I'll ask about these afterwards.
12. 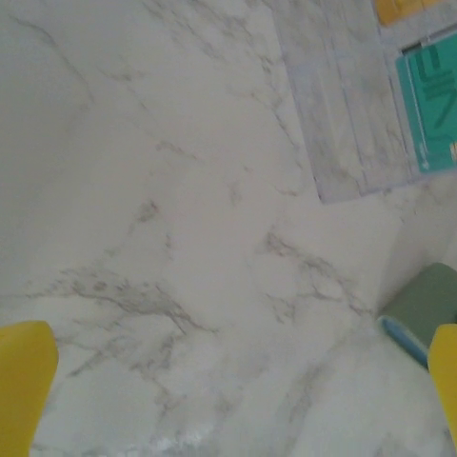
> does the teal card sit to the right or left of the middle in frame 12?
right
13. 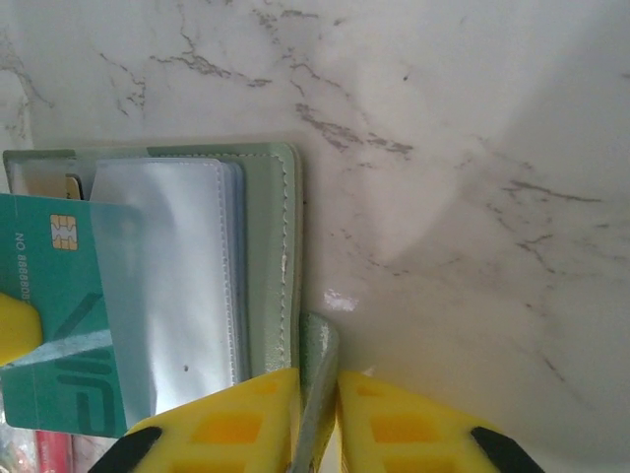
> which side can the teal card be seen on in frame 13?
left
